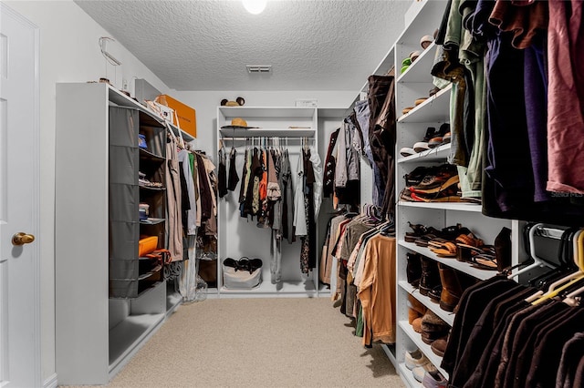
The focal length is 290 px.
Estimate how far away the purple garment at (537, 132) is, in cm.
69.1
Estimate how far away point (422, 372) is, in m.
1.63
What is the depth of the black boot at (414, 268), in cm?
180.2
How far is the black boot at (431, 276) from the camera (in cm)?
161.3
